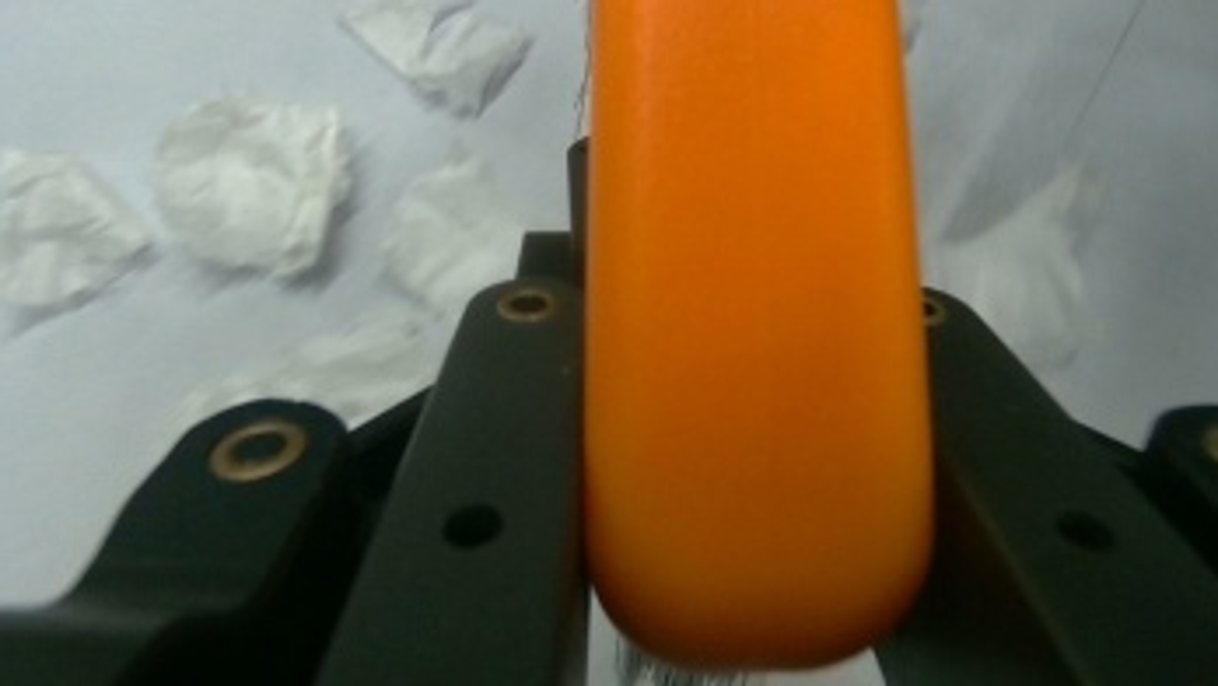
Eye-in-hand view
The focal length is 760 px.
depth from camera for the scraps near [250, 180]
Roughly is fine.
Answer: about 19 centimeters
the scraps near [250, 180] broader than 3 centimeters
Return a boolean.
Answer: true
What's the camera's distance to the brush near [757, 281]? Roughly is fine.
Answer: about 6 centimeters
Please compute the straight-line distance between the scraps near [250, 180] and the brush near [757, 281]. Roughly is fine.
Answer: about 17 centimeters
